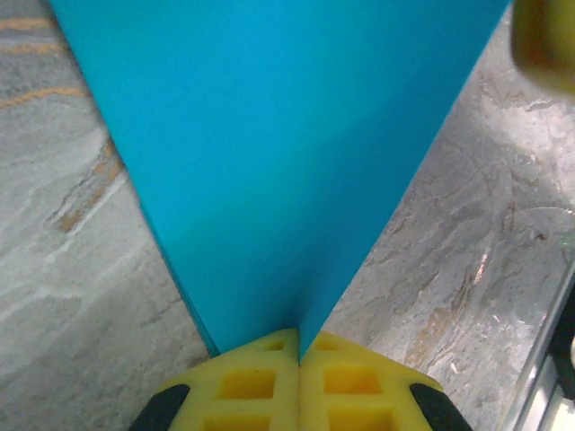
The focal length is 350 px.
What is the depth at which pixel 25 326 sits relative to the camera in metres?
0.061

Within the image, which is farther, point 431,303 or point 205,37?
point 431,303

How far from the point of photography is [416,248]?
12.8 centimetres

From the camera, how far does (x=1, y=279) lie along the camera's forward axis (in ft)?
0.193

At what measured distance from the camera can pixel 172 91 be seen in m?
0.073

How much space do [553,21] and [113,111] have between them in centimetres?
7.0

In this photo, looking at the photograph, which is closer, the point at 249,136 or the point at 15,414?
the point at 15,414

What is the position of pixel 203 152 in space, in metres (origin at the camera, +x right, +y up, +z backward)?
(-0.020, 0.014, -0.078)

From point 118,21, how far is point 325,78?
0.176 feet

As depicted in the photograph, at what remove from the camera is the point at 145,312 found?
0.073 meters

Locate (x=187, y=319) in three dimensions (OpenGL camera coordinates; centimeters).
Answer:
(-2.3, -2.3, -7.8)

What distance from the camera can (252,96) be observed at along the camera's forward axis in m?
0.084

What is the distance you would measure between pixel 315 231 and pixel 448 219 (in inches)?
2.76

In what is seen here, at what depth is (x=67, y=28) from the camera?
2.44 inches

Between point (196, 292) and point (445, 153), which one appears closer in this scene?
point (196, 292)

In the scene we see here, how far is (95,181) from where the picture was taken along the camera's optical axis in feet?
0.219

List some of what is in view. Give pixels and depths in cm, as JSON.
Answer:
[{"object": "paper", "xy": [287, 135], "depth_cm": 9.1}]

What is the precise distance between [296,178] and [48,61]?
0.187 ft
